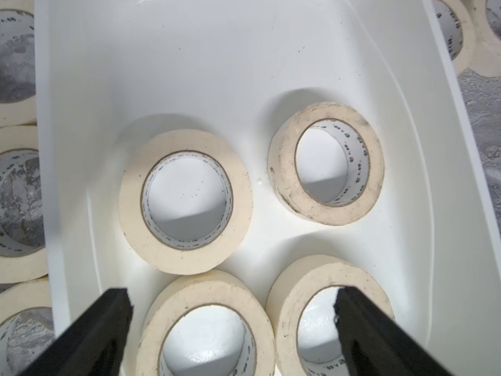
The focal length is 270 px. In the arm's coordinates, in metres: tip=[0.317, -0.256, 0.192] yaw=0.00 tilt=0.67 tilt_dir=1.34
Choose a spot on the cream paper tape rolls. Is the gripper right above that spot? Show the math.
Cream paper tape rolls: pixel (187, 261)
Where the gripper would land: (203, 246)
Error right in the image ≈ -0.013 m
Error up in the image ≈ -0.012 m
Image right, in the arm's axes = (cos(yaw), sin(yaw)) = (cos(0.00), sin(0.00)) = (1.000, 0.000)
Image up, in the arm's axes = (-sin(yaw), cos(yaw)) = (0.000, 1.000)
Move = error right * image right + error up * image up = -0.013 * (1.000, 0.000) + (-0.012) * (0.000, 1.000) = (-0.013, -0.012) m
Goal = tip + move = (0.317, -0.256) + (-0.013, -0.012) = (0.304, -0.268) m
Length of the move = sqrt((-0.013)^2 + (-0.012)^2) = 0.018 m
Lined up (within 0.02 m)? 0.018 < 0.02, so yes
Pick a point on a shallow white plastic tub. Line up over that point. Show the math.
Shallow white plastic tub: pixel (229, 49)
Where the gripper would land: (203, 246)
Error right in the image ≈ 0.028 m
Error up in the image ≈ 0.191 m
Image right, in the arm's axes = (cos(yaw), sin(yaw)) = (cos(0.00), sin(0.00)) = (1.000, 0.000)
Image up, in the arm's axes = (-sin(yaw), cos(yaw)) = (0.000, 1.000)
Move = error right * image right + error up * image up = 0.028 * (1.000, 0.000) + 0.191 * (0.000, 1.000) = (0.028, 0.191) m
Goal = tip + move = (0.317, -0.256) + (0.028, 0.191) = (0.345, -0.065) m
Length of the move = sqrt(0.028^2 + 0.191^2) = 0.193 m
Lined up before moving (within 0.02 m)? 0.193 >= 0.02, so no
